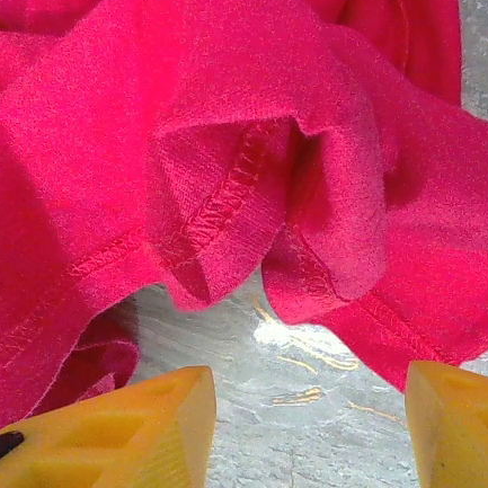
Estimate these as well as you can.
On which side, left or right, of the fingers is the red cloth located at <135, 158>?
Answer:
Left.
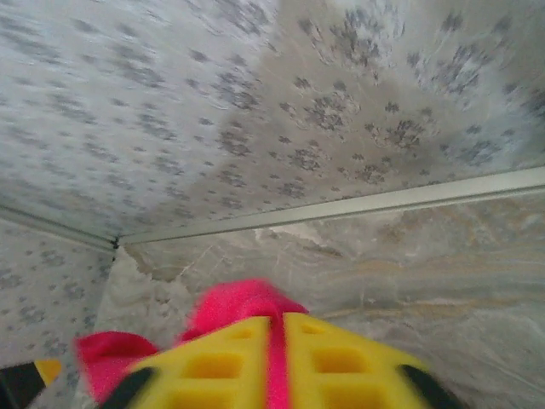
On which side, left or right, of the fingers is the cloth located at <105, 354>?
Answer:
Left.
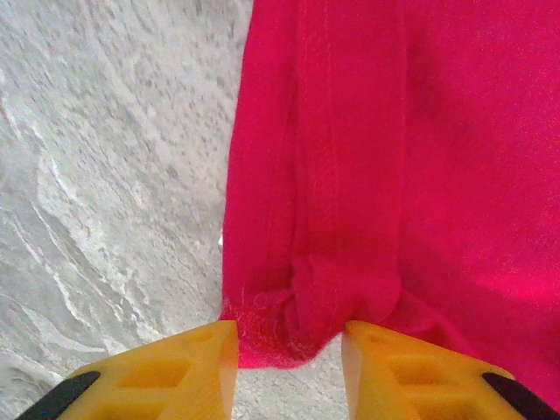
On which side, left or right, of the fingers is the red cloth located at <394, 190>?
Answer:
Right.
